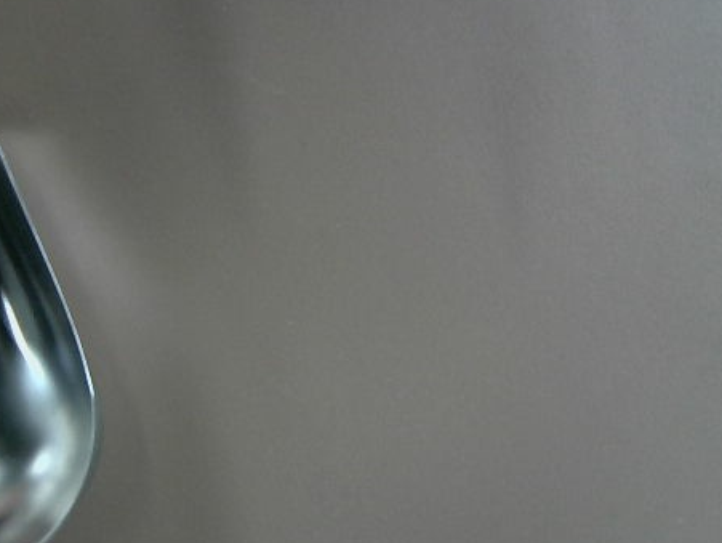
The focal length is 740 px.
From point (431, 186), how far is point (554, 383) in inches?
3.53

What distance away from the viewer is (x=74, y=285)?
0.889 ft

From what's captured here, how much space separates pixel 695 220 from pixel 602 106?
57mm

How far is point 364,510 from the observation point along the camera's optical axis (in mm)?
290

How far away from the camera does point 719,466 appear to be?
0.293 meters

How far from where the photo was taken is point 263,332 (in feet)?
0.908

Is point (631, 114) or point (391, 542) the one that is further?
point (391, 542)

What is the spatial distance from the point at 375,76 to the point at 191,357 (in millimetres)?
123

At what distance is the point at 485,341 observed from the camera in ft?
0.920

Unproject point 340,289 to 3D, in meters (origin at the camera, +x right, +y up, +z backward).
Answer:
(-0.008, -0.006, -0.275)

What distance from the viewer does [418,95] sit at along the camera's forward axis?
263 millimetres

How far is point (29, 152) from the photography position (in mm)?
262

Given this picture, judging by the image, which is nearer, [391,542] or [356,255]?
[356,255]

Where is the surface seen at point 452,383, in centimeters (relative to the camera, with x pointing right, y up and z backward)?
(3.5, -4.2, -28.3)

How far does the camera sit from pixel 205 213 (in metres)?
0.268

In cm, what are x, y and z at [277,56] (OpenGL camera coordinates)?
(-2.9, 7.6, -25.9)

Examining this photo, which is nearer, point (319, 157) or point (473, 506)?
point (319, 157)

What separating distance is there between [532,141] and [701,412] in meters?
0.126

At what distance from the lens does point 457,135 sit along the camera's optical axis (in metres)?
0.266

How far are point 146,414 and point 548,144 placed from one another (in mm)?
179
